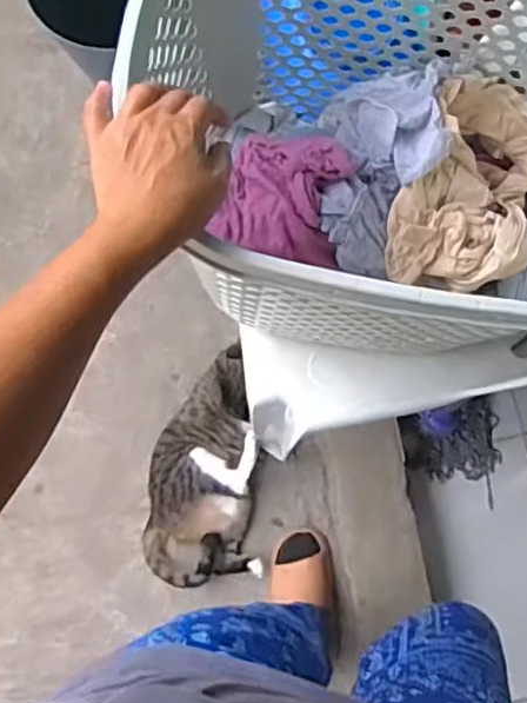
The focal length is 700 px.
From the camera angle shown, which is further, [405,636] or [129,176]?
[405,636]

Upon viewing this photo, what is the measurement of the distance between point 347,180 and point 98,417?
77.3 cm

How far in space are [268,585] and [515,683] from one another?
1.395 ft

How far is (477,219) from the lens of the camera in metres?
0.664

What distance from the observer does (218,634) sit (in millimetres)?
610

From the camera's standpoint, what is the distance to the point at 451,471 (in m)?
1.210

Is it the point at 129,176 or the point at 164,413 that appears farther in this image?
the point at 164,413

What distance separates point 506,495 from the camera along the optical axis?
1.195m

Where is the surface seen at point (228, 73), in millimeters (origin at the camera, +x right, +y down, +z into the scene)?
(-40, -348, 855)

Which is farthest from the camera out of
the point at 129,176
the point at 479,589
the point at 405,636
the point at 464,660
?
the point at 479,589

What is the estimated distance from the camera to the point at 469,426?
120.4cm

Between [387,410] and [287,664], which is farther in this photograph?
[387,410]

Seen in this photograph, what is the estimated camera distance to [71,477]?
1285 millimetres

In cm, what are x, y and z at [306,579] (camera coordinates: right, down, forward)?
(7.8, 35.9, 118.1)

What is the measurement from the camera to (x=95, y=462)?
1285 mm

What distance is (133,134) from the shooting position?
1.418ft

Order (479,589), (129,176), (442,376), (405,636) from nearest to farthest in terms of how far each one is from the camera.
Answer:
(129,176)
(405,636)
(442,376)
(479,589)

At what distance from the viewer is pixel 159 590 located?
122.7 centimetres

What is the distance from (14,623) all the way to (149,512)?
0.845ft

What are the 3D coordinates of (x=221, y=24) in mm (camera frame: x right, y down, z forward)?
(-47, -391, 811)

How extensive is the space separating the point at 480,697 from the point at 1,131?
4.002 feet

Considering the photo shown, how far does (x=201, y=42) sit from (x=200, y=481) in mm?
660

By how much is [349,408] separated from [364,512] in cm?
34.8
